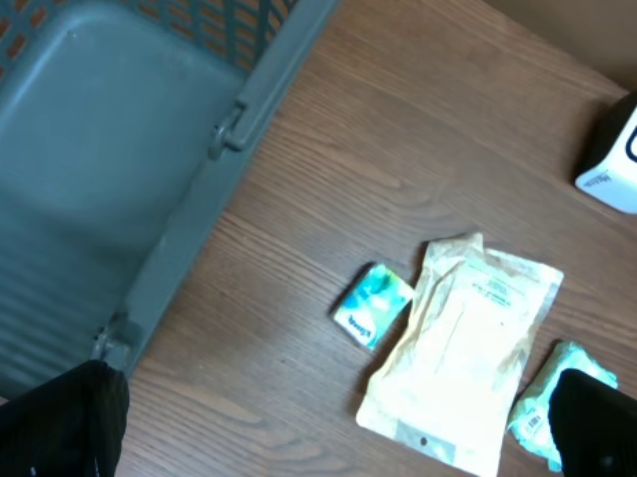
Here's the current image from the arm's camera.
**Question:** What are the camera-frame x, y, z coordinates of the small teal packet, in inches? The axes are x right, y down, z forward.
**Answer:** 1.7, 2.7, 17.3

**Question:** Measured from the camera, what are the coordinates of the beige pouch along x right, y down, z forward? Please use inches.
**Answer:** 4.2, 6.0, 17.2

